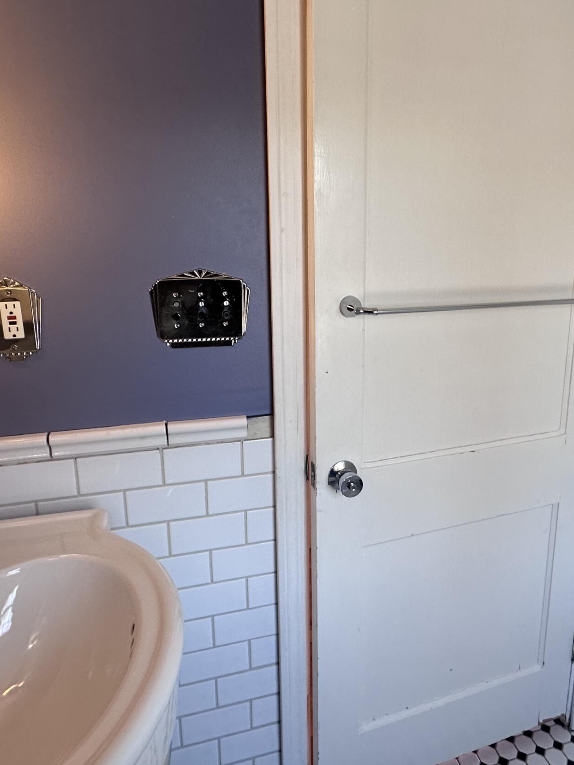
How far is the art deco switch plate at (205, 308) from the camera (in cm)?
106.9
